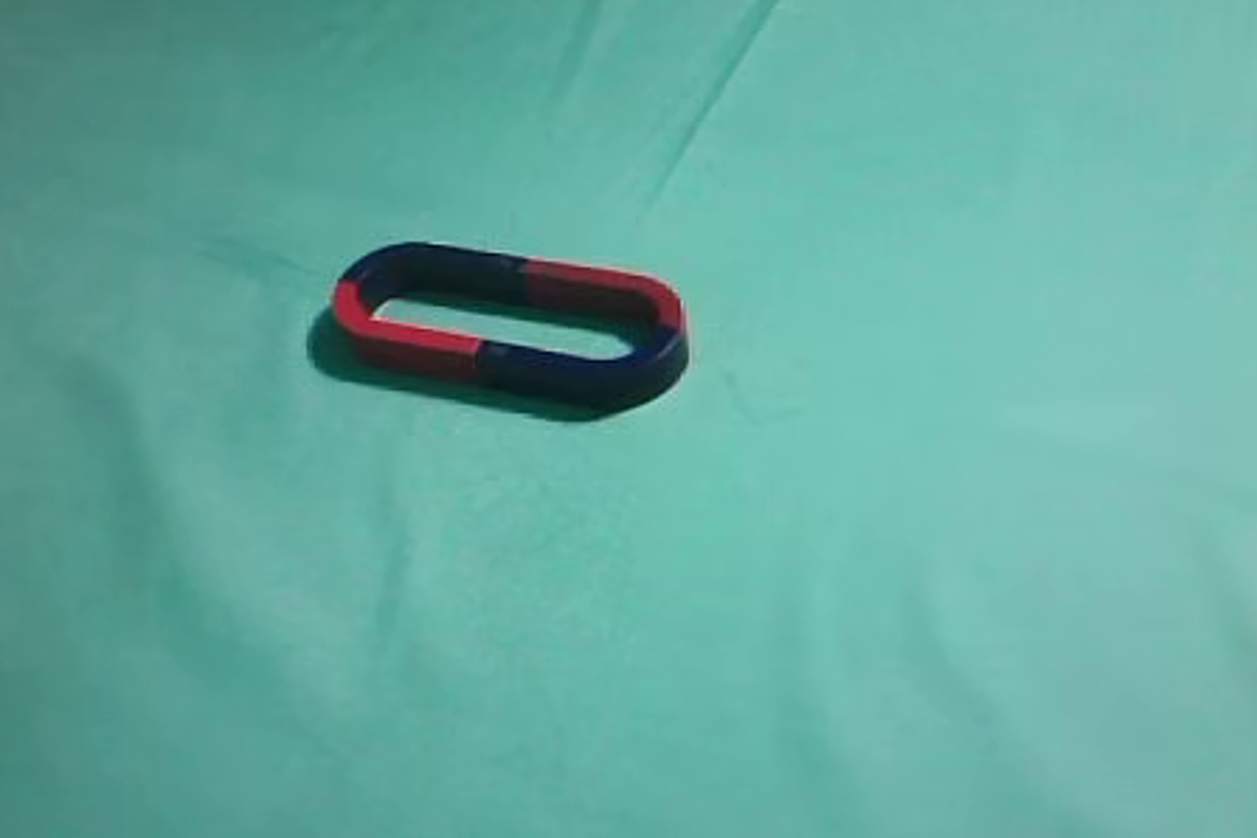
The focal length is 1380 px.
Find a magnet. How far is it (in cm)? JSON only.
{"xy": [583, 369], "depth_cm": 54.5}
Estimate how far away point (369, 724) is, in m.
0.466
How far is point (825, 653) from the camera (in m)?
0.475
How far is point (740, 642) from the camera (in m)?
0.482
